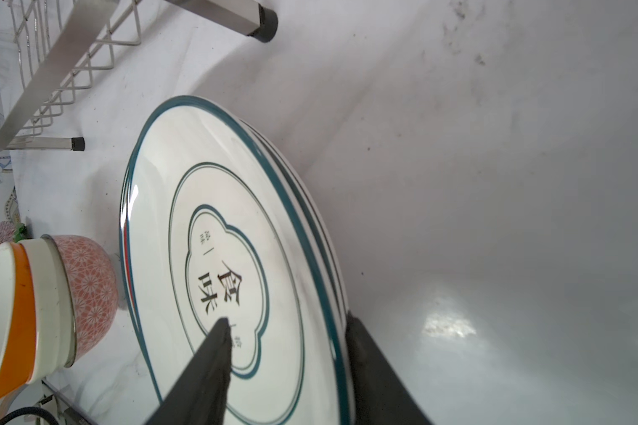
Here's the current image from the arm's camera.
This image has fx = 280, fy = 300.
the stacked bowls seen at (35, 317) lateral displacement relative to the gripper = Left 188 mm.
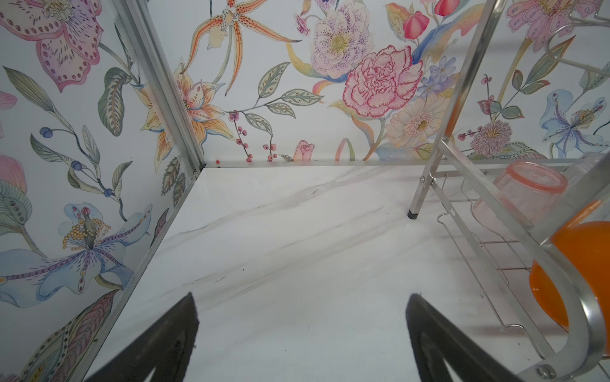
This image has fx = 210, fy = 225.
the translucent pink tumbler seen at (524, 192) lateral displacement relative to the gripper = Right 276 mm.
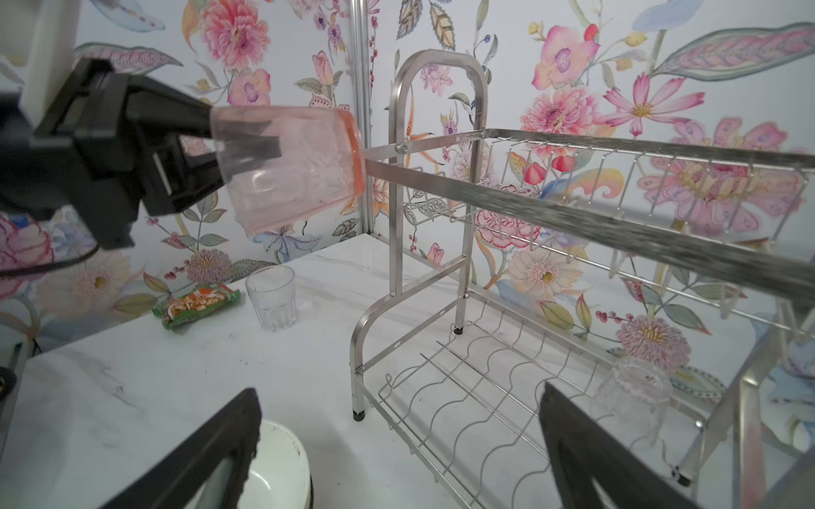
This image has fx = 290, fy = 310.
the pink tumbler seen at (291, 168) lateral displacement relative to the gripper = Left 59 mm.
